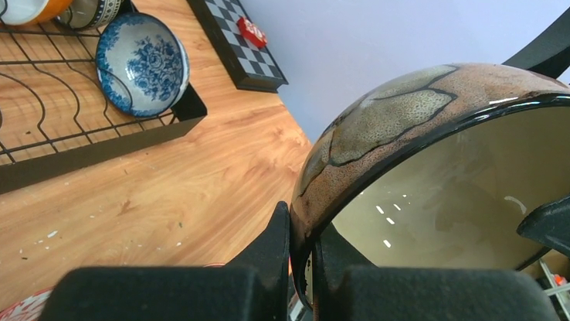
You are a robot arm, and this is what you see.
9.7 inches wide hole, the blue floral bowl at 140,56 pass or not
Write 1 for yes and 0 for no.
1

How far does the blue floral bowl at 140,56 sit from the dish rack at 49,128, in inches?
Around 5.7 inches.

If you measured from the camera, would the blue floral bowl at 140,56 or the dish rack at 49,128 be closer?
The dish rack.

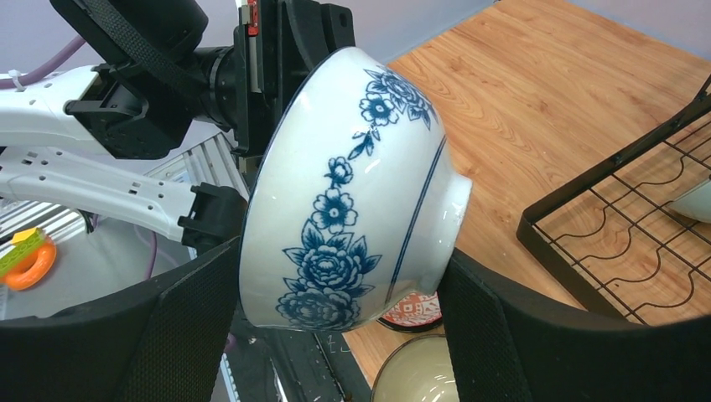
How far does the dish rack at 620,249 sit from the blue floral bowl at 359,200, in inches?
Around 19.0 inches.

If you measured from the camera, would the blue floral bowl or the dish rack be closer?
The blue floral bowl.

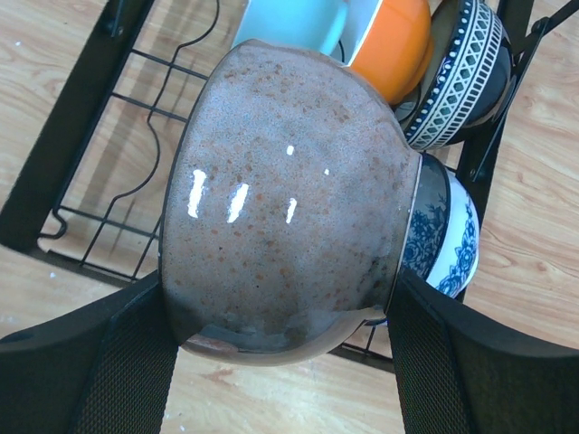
How far does the orange bowl at 392,47 sit from the blue-and-white floral bowl at 440,255, in inches?
Around 5.0 inches.

If you measured from the camera, would the speckled brown-grey bowl at 288,202 or the blue-and-white floral bowl at 440,255 be closer?
The speckled brown-grey bowl.

